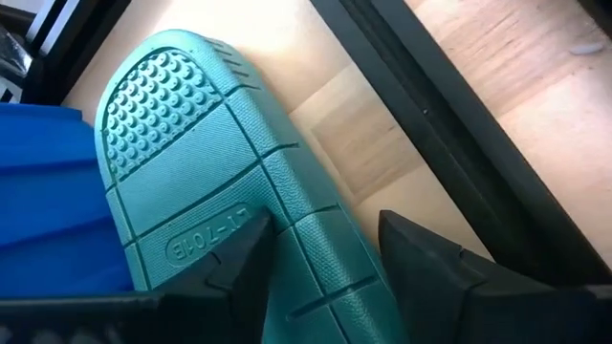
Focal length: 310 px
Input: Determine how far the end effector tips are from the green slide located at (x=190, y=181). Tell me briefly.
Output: From the end effector fingertips to the green slide located at (x=190, y=181) it is 5.4 cm.
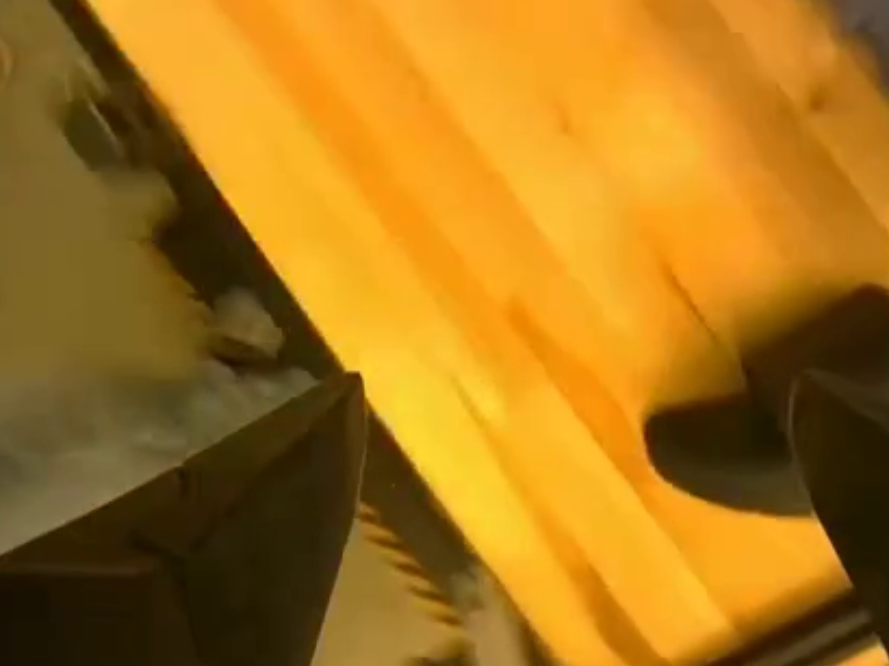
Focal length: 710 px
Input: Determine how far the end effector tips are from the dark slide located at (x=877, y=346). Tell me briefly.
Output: From the end effector fingertips to the dark slide located at (x=877, y=346) it is 20.5 cm.
